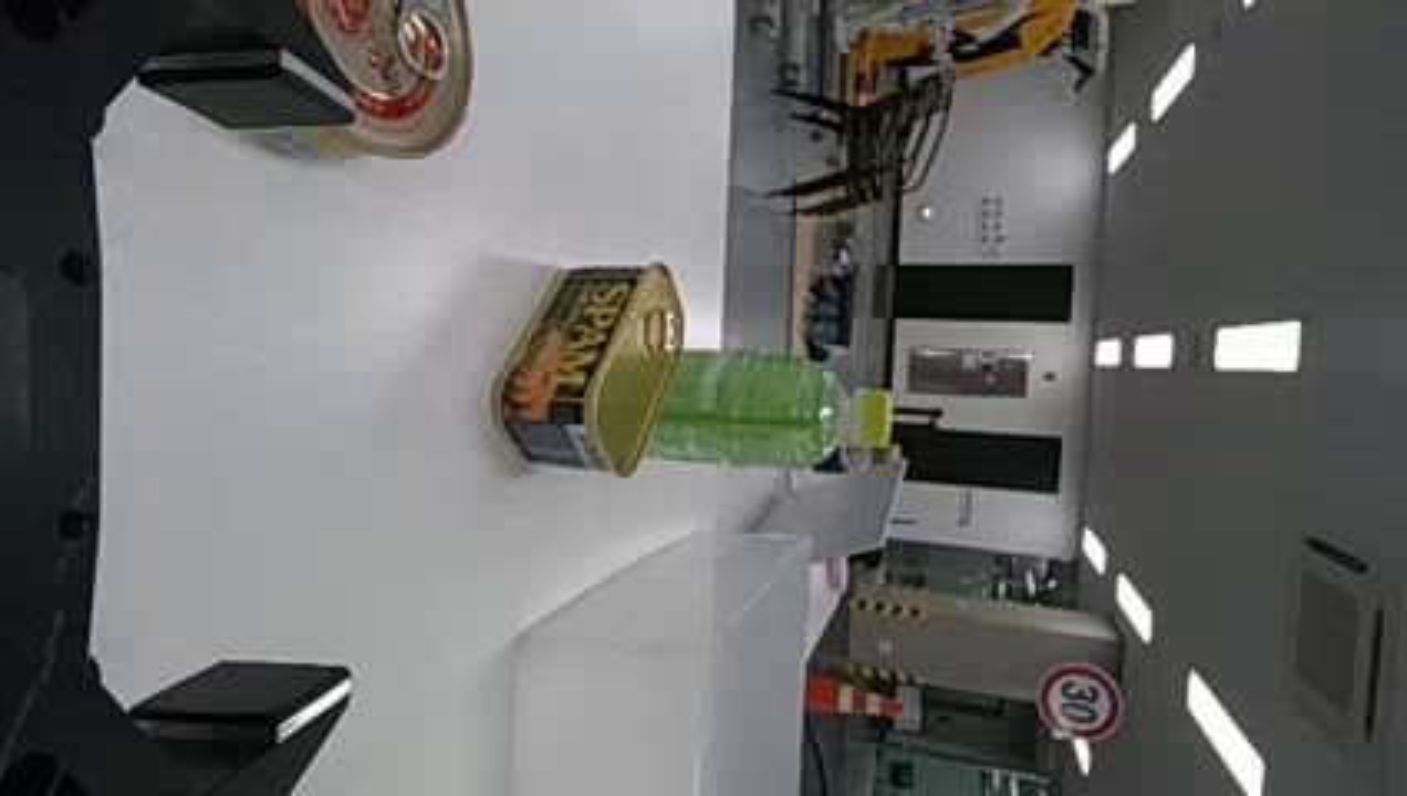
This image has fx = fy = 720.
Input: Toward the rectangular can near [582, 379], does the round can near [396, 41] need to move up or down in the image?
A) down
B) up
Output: A) down
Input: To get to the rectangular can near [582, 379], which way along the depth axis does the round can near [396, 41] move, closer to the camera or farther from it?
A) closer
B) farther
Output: B) farther
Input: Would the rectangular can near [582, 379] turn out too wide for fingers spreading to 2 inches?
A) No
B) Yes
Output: B) Yes
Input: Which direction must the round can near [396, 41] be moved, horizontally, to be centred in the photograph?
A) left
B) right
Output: B) right
